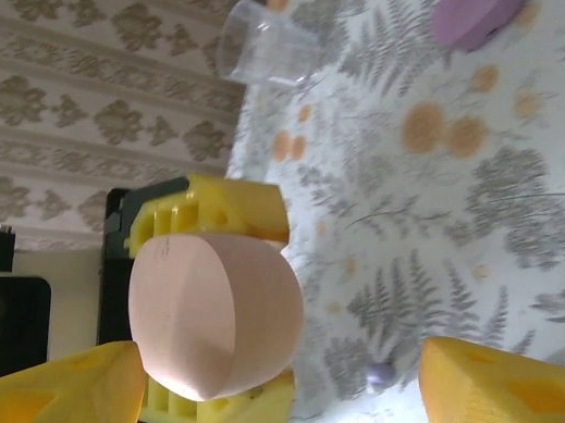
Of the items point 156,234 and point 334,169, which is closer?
point 156,234

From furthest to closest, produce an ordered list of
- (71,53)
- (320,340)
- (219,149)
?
(219,149) > (71,53) > (320,340)

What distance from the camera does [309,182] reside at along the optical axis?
44.6cm

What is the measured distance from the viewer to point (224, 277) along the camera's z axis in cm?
9.8

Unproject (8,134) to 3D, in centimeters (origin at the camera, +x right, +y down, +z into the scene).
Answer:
(-37.8, -10.6, 57.1)

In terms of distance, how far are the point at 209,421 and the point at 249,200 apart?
62mm

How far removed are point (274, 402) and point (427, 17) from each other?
0.316 m

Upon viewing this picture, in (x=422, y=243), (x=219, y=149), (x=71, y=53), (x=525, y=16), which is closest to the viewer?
(x=525, y=16)

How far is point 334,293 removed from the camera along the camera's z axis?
39.0cm

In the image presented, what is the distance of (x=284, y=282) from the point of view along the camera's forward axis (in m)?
0.109

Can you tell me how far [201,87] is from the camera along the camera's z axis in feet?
2.203

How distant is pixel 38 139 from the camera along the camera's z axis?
0.590m

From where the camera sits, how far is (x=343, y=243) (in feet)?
1.272

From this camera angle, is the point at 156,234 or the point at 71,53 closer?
the point at 156,234

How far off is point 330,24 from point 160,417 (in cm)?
42.2

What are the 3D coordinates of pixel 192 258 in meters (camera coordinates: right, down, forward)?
(-0.023, 0.012, 0.106)

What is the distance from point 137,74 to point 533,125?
0.545 metres

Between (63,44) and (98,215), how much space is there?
0.254 meters

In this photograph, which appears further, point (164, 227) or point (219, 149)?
point (219, 149)

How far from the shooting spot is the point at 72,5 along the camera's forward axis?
560 mm

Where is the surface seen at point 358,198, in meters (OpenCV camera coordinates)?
(0.067, -0.012, 0.377)

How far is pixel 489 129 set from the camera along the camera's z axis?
0.896ft

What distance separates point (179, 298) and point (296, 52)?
15.33 inches
